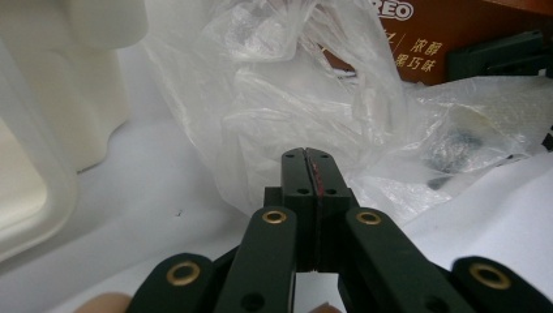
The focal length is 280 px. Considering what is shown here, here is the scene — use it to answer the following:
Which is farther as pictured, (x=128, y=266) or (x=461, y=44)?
(x=461, y=44)

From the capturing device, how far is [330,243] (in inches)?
3.11

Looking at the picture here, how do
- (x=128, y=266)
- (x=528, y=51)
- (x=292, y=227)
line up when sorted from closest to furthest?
1. (x=292, y=227)
2. (x=128, y=266)
3. (x=528, y=51)

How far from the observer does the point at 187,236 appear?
14.8cm

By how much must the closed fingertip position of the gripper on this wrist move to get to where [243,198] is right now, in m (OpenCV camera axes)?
(-0.026, 0.014, 0.029)

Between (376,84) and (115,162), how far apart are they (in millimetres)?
164

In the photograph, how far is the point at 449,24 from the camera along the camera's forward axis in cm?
21.6

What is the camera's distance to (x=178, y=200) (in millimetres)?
159

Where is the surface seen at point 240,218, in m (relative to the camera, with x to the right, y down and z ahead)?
(-0.019, 0.032, 0.146)

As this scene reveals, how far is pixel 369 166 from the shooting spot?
0.170 meters

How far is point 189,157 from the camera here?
16.7 centimetres

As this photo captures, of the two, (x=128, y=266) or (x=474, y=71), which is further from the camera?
(x=474, y=71)

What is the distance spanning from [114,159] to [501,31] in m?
0.284

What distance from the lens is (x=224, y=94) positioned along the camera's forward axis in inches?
6.83

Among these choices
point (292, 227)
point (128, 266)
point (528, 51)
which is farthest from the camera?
point (528, 51)

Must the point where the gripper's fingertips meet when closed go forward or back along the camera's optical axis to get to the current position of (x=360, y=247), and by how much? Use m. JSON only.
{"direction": "back", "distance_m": 0.052}

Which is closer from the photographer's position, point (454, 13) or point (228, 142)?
point (228, 142)

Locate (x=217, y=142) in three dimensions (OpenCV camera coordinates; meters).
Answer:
(-0.034, -0.008, 0.161)

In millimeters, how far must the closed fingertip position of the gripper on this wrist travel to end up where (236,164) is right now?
45

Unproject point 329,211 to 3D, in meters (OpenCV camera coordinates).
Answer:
(0.014, 0.015, 0.078)

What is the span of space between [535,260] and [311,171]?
0.190m

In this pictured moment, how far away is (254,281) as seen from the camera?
1.95 inches

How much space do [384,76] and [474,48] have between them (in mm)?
96

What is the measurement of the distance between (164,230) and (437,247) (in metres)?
0.168

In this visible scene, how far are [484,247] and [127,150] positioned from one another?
0.235 meters

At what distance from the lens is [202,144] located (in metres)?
0.159

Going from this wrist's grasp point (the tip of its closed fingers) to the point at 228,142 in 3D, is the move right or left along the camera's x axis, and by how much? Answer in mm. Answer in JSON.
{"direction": "left", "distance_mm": 35}
